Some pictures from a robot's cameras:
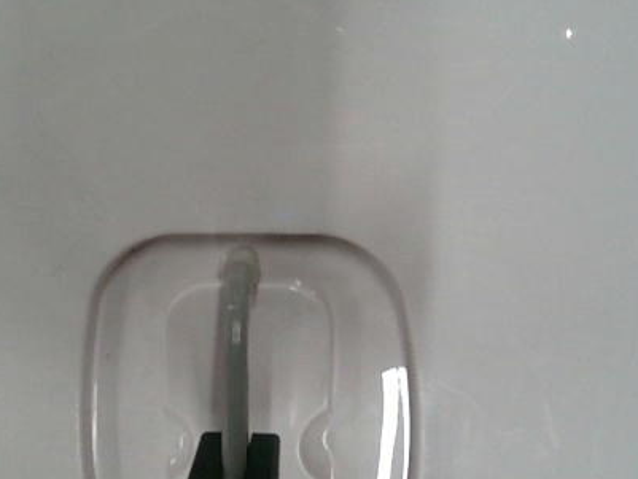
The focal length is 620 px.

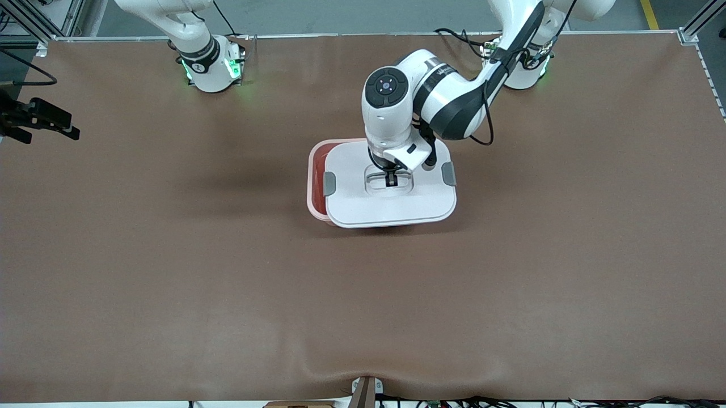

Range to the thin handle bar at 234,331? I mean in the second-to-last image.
16.0 centimeters
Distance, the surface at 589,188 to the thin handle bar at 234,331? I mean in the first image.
10.0 centimeters
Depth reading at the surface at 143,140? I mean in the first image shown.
16.4 centimeters
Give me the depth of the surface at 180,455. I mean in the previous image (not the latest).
17.5 centimeters
